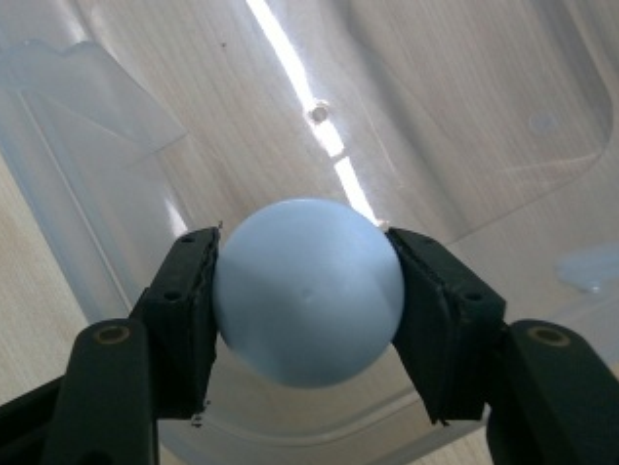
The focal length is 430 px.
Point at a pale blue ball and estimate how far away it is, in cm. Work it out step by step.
Pixel: (307, 290)
Opposite edges: (308, 198), (308, 387)
Span in the image = 387 − 198 = 189 px
Actual span ≈ 3.6 cm
Depth = focal length × actual span / span in the image = 430 × 3.6 / 189 = 8.2 cm
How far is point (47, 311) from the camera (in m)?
0.182
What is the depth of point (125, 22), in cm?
17.5
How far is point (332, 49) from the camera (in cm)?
17.3
